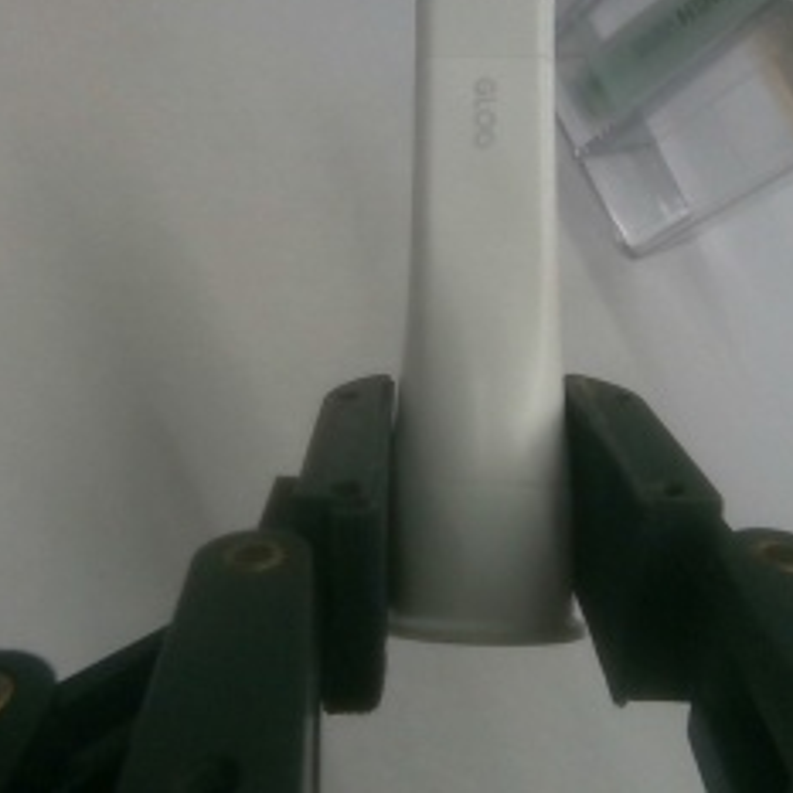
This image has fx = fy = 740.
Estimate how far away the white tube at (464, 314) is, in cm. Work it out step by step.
Real span ≈ 1.6 cm
Endpoints: (410, 314), (556, 314)
Span in the image = 556 - 410 = 146 px
Distance from the camera = focal length · real span / span in the image = 740 · 1.6 / 146 = 8.1 cm
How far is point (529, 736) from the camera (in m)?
0.175
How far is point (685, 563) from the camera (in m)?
0.065
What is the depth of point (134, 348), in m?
0.153
